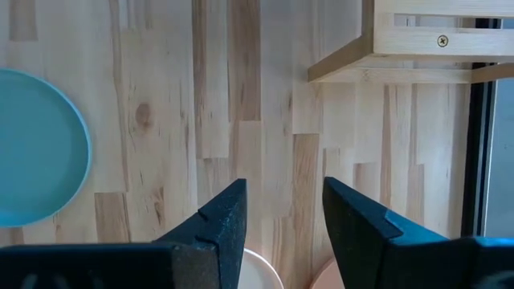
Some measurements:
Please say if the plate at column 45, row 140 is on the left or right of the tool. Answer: left
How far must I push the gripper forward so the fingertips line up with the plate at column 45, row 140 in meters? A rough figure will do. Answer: 0.21
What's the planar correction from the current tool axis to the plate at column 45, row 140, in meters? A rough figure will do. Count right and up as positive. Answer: [-0.28, -0.05]
